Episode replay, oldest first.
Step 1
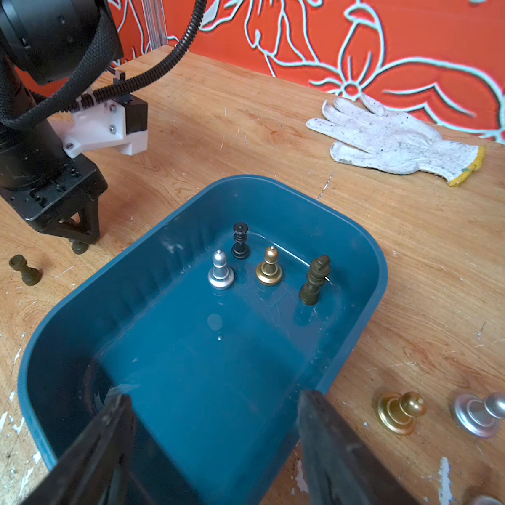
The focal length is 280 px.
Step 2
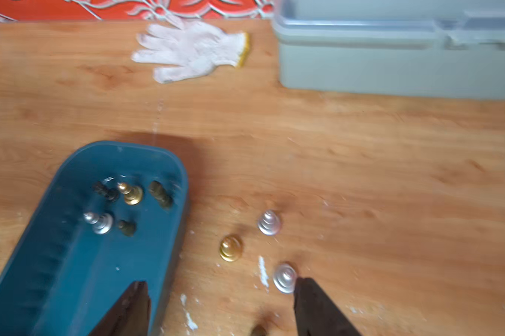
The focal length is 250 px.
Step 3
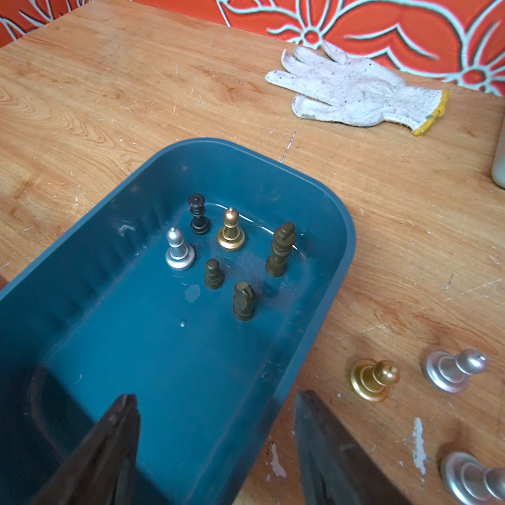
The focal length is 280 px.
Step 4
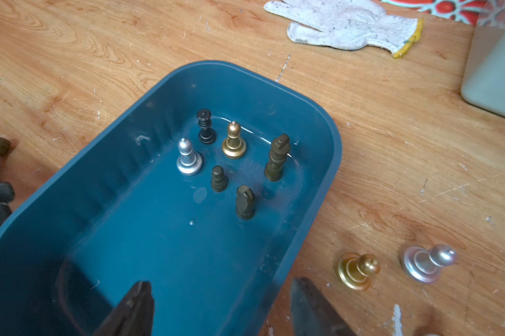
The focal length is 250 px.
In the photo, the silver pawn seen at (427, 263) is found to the right of the gripper.
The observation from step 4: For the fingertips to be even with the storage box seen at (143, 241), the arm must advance 10.0 cm.
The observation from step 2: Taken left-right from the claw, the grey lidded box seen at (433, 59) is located 23.8 cm right.
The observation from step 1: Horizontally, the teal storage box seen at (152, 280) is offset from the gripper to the left.
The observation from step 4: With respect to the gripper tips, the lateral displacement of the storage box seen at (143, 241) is 7.0 cm left.
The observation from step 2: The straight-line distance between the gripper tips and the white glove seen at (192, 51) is 42.1 cm.
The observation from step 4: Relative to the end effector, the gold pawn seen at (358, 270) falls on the right.
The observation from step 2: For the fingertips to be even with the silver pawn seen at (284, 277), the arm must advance 11.8 cm.
